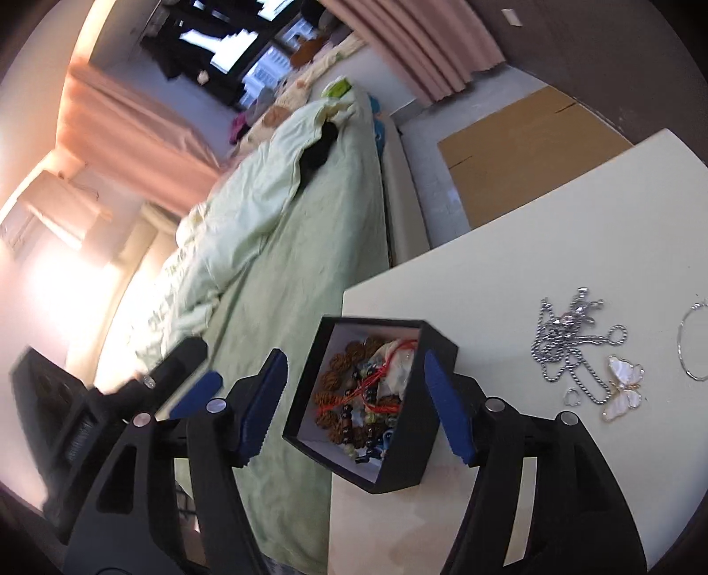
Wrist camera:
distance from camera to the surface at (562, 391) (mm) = 130
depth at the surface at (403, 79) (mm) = 1162
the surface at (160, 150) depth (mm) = 1464
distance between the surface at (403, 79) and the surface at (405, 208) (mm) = 1020
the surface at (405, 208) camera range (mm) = 713
